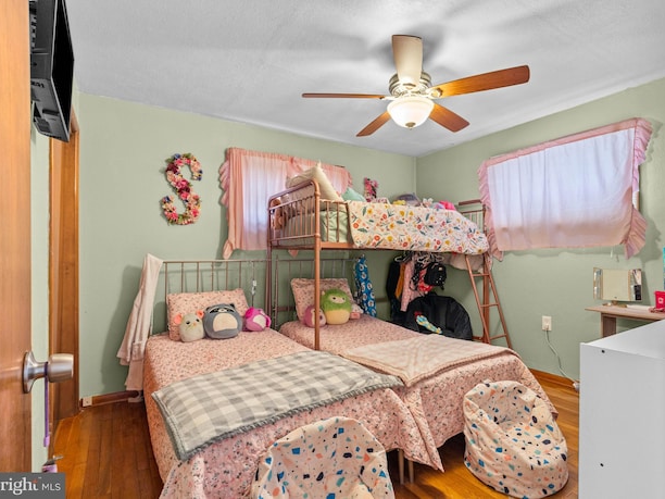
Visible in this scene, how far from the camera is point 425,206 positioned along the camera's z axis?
11.3ft

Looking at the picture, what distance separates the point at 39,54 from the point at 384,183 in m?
3.58

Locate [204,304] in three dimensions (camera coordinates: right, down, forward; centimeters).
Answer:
(-106, 46, 283)

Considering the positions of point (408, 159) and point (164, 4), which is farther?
point (408, 159)

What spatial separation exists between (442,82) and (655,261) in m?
2.05

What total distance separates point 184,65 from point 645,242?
3560mm

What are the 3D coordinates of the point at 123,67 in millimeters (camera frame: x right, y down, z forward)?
(-1416, -1227, 2305)

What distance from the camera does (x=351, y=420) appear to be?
1542 mm

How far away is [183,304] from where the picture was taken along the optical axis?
9.02ft

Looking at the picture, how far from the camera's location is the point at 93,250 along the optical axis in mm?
2674

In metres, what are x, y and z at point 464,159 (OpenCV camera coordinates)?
(1.49, -1.02, 3.84)

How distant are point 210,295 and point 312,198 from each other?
4.03ft

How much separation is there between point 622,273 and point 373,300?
2.12m

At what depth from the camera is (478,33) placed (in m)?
1.95

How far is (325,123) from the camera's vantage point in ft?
10.8

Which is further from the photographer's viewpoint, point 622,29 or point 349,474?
point 622,29

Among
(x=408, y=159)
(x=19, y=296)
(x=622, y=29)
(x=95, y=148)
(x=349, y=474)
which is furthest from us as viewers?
(x=408, y=159)

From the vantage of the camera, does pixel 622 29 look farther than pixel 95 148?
No

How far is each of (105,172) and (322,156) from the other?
2020 mm

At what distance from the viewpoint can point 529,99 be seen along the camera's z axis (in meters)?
2.79

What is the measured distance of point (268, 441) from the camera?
1387mm

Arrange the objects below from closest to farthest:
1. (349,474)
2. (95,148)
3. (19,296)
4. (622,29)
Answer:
(19,296), (349,474), (622,29), (95,148)

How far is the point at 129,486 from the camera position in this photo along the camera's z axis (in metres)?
1.75
